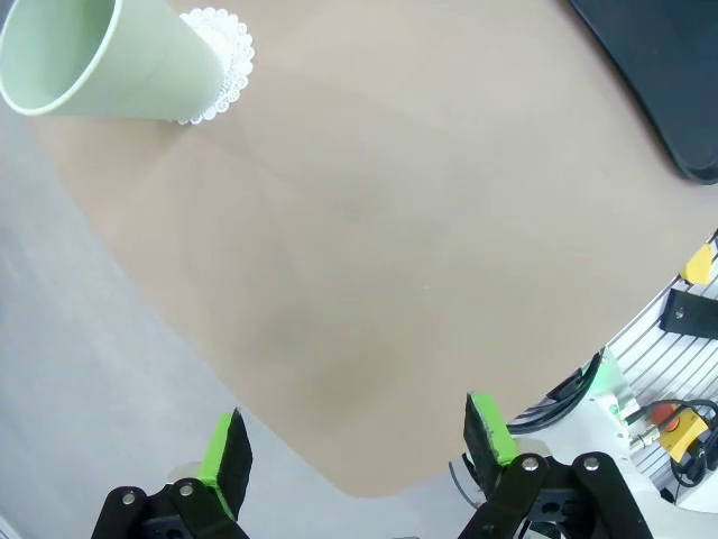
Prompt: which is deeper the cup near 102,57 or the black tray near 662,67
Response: The black tray.

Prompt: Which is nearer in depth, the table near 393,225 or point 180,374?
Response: The table near 393,225.

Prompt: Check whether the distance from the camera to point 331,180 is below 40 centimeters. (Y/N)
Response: Y.

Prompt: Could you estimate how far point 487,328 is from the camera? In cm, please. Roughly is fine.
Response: 32 centimeters.

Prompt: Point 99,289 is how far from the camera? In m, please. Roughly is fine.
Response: 1.15 meters.

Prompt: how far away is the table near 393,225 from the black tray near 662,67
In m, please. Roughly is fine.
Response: 0.29 meters.

